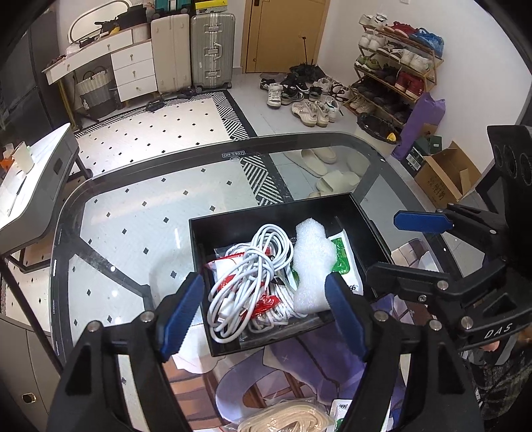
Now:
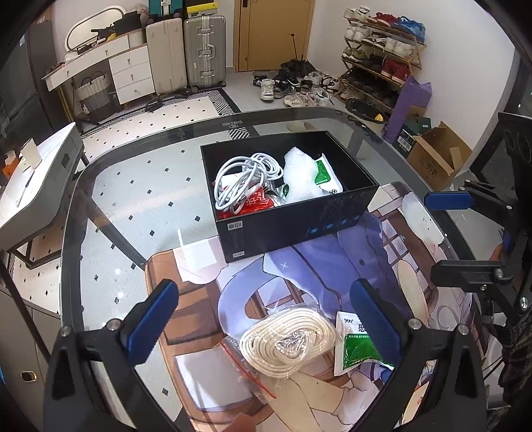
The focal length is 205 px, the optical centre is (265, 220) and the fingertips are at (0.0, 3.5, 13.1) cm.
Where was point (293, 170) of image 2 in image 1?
[307, 255]
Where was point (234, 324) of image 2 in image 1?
[232, 412]
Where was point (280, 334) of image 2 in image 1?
[276, 426]
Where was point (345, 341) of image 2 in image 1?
[337, 424]
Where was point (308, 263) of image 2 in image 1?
[310, 353]
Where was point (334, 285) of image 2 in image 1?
[334, 375]
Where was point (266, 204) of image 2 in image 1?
[271, 304]
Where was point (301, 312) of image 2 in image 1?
[299, 407]
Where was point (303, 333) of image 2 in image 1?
[298, 425]
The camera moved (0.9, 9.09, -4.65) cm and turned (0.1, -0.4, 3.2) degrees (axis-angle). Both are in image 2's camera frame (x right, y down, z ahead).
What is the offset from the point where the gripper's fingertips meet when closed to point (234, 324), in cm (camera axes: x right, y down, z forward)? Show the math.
Same point in image 1: (232, 412)
Lens distortion: too large to triangulate
Depth by eye ≈ 18.1 cm
Right of the camera ≈ -3.0 cm
Down from the camera ≈ 10.2 cm
From the fingertips = (right, down, depth) − fingertips = (-3.0, 10.2, 18.1) − (0.0, 3.5, 13.1) = (-3.0, 6.7, 5.0) cm
Would the fingertips close on that exact spot? no
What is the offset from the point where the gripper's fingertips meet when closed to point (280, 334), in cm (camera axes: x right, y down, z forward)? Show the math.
Same point in image 1: (276, 426)
Lens distortion: too large to triangulate
Depth by eye ≈ 16.3 cm
Right of the camera ≈ 1.4 cm
Down from the camera ≈ 10.2 cm
From the fingertips = (right, down, depth) − fingertips = (1.4, 10.2, 16.3) − (0.0, 3.5, 13.1) = (1.4, 6.7, 3.2) cm
Would the fingertips close on that exact spot? no
